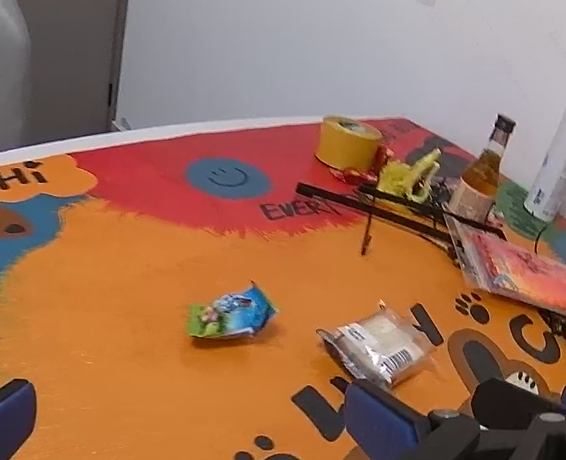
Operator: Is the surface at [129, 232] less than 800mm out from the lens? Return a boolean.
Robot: True
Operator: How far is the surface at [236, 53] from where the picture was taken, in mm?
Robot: 1386mm.
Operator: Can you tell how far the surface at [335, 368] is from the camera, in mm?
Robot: 339mm.
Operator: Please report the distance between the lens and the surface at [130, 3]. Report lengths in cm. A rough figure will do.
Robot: 180cm.
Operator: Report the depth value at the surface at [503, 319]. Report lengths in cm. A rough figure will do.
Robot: 45cm.
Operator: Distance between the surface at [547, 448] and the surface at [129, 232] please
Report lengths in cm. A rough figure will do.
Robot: 38cm.
